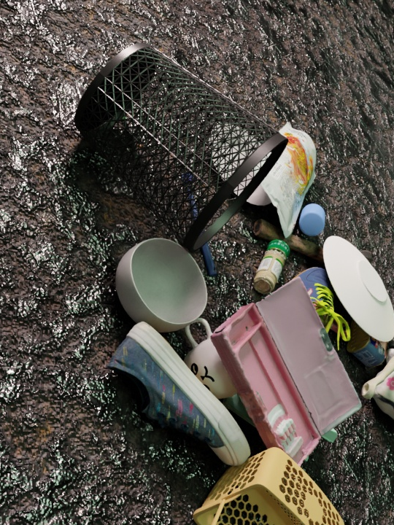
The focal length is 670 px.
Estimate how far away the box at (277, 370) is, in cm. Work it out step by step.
Edge pixels: (242, 307), (313, 450)
Real size across the line of sight ≈ 23.0 cm
Size in the image = √((313 − 242)² + (450 − 307)²) = 160 px
Depth = focal length × real size / size in the image = 670 × 23.0 / 160 = 96.3 cm
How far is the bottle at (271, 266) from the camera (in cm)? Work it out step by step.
Edge pixels: (282, 240), (259, 293)
Real size across the line of sight ≈ 10.1 cm
Size in the image = √((282 − 259)² + (293 − 240)²) = 58 px
Depth = focal length × real size / size in the image = 670 × 10.1 / 58 = 116.7 cm
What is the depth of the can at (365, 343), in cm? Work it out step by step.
Edge pixels: (351, 322), (383, 363)
Real size across the line of sight ≈ 10.0 cm
Size in the image = √((383 − 351)² + (363 − 322)²) = 52 px
Depth = focal length × real size / size in the image = 670 × 10.0 / 52 = 128.8 cm
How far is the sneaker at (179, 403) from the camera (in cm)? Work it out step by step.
Edge pixels: (129, 331), (244, 462)
Real size across the line of sight ≈ 23.1 cm
Size in the image = √((244 − 129)² + (462 − 331)²) = 174 px
Depth = focal length × real size / size in the image = 670 × 23.1 / 174 = 88.9 cm
